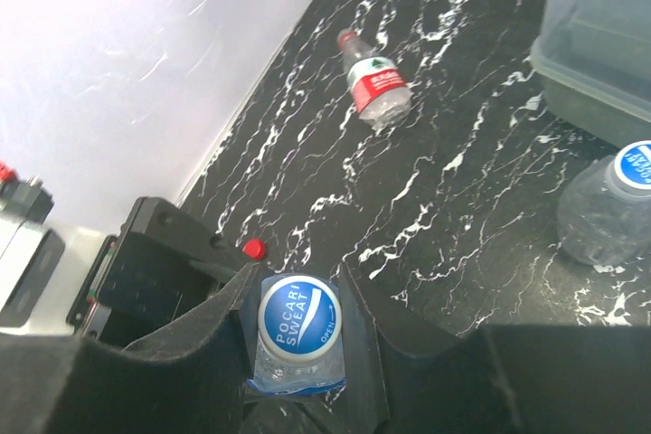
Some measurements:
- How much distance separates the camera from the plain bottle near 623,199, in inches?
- about 9.4in
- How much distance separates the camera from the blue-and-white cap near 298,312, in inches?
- about 5.2in
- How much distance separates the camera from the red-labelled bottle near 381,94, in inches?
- about 20.2in
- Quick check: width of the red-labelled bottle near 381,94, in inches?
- about 2.7in
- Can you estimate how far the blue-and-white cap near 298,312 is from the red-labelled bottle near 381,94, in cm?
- about 44.0cm
